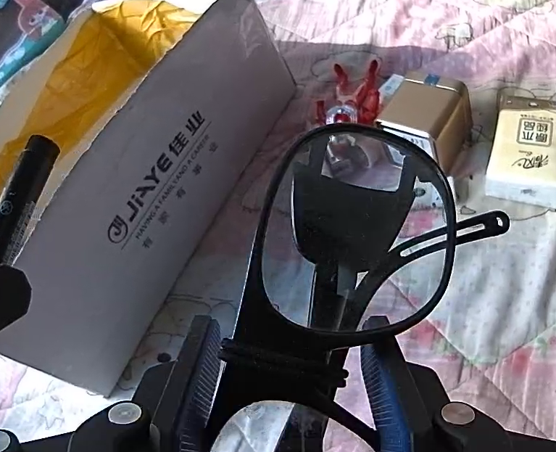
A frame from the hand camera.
| camera-to-spot at pixel (124, 307) distance | 28.9 cm. |
| the spot at pixel (504, 75) vs the spot at pixel (157, 15) closest | The spot at pixel (504, 75). |
| the spot at pixel (249, 49) distance from viewpoint | 31.9 cm. |
| estimated 3D distance, the spot at pixel (196, 300) to the spot at pixel (524, 398) | 22.2 cm. |
| the spot at pixel (157, 15) to the spot at pixel (124, 307) straight line | 27.0 cm. |
| d(the spot at pixel (504, 75), the spot at pixel (524, 58)) | 3.0 cm. |
